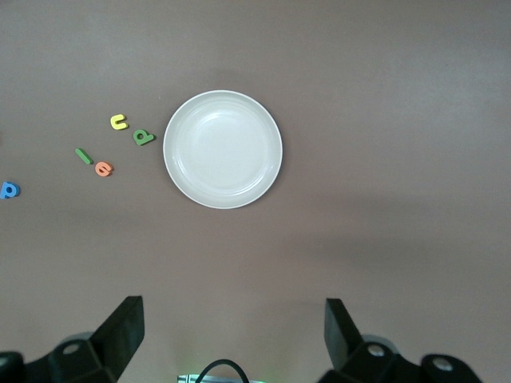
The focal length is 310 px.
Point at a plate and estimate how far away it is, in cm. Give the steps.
Pixel: (222, 141)
Endpoints: (180, 107), (264, 191)
Apparent size = sqrt((264 - 180)^2 + (191 - 107)^2) = 119 px
Real size: about 20.0 cm
Distance = focal length * real size / apparent size = 310 * 20.0 / 119 = 52.1 cm
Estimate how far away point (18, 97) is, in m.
0.518
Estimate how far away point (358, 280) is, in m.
0.596
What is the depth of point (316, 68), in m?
0.508
